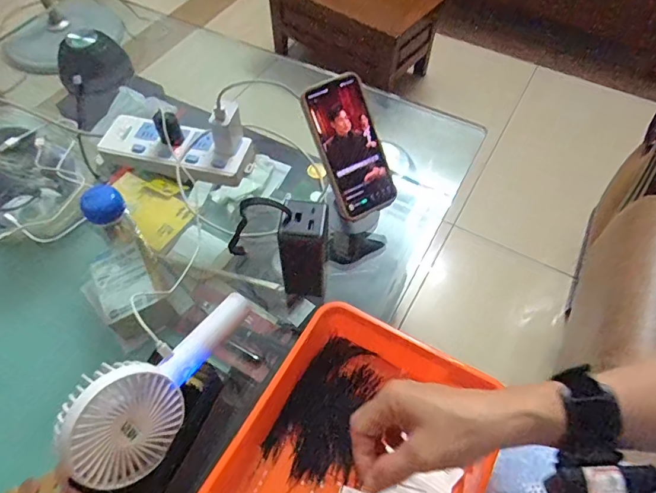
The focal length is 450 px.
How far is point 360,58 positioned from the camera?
65.45 inches

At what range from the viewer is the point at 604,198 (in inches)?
45.24

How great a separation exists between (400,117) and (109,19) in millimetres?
1610

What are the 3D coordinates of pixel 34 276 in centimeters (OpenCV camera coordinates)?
(-49.9, 5.1, 77.4)

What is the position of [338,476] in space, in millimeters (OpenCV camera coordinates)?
(11, 229, 453)

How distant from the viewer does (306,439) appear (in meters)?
0.474

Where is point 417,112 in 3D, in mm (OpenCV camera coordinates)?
(156, -234, 797)

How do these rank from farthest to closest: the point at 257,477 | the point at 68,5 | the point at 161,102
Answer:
the point at 68,5, the point at 161,102, the point at 257,477

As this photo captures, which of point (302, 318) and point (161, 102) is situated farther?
point (161, 102)

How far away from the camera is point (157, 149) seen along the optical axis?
681 millimetres

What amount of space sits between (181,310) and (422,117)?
1.728 ft

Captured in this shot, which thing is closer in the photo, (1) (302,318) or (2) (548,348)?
(1) (302,318)

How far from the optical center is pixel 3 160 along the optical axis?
82.9 centimetres

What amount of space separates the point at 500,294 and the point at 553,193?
309 millimetres

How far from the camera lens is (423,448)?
12.33 inches

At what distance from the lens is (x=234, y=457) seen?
0.462 metres

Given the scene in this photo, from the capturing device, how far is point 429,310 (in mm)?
1403

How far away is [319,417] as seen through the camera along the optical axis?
1.574 ft

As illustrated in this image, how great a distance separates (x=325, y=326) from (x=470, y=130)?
468 millimetres

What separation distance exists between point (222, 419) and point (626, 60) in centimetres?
74.7

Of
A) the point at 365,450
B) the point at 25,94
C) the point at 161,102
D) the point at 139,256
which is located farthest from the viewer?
the point at 25,94

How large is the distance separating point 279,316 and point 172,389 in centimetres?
32.9

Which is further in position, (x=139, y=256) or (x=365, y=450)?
(x=139, y=256)
